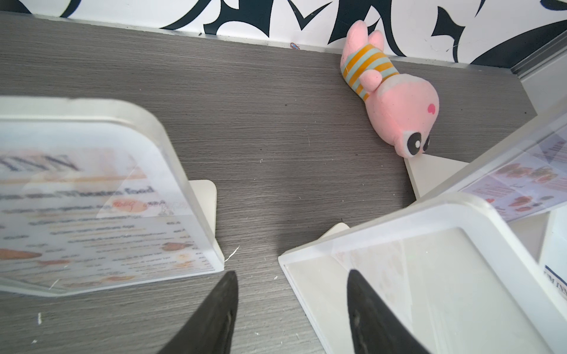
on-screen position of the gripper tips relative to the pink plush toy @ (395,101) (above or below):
below
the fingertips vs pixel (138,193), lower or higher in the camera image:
lower
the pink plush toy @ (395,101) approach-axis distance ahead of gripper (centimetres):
22.6
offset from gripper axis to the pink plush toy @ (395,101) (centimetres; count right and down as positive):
[14.9, -4.4]
